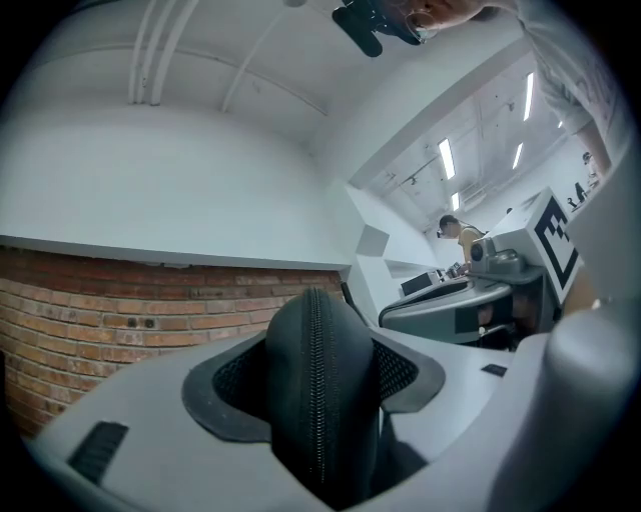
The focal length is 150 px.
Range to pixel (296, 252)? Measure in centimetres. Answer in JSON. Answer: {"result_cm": 78.0}
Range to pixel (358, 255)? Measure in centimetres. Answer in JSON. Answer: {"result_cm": 105.0}
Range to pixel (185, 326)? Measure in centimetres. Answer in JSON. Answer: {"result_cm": 40.6}
